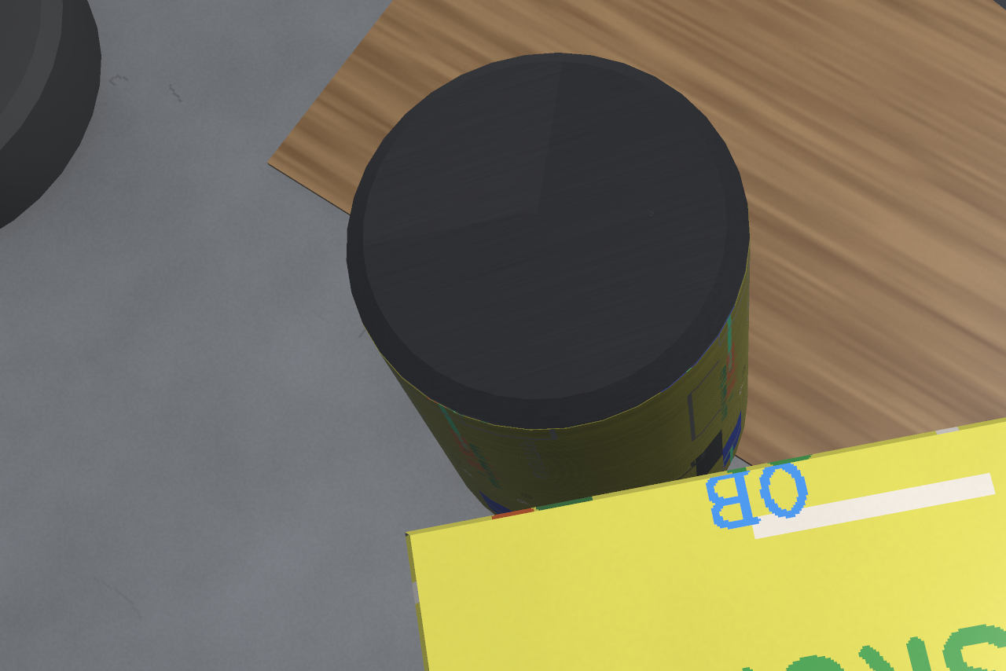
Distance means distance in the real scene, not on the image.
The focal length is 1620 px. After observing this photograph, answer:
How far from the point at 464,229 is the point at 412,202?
0.037 feet

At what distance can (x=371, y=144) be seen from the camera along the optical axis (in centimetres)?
42.6

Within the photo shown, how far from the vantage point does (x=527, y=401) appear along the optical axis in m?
0.28

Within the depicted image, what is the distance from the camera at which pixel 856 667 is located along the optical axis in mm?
216

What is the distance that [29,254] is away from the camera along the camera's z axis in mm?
431

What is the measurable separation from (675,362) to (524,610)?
7.2 centimetres

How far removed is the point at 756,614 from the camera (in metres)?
0.22

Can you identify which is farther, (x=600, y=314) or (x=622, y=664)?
(x=600, y=314)

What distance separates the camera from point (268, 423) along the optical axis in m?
0.41

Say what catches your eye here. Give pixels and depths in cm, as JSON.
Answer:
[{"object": "can", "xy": [559, 278], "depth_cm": 28.8}]

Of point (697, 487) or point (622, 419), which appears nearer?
point (697, 487)

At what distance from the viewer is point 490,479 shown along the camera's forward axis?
335mm

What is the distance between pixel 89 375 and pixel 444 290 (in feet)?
0.53

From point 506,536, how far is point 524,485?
98 millimetres

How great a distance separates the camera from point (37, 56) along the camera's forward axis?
0.41 meters

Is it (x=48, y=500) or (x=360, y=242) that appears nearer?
(x=360, y=242)

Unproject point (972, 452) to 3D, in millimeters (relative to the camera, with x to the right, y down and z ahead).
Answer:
(65, 16, 223)

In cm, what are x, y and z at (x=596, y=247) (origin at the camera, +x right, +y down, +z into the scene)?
(1.7, -1.6, 28.9)
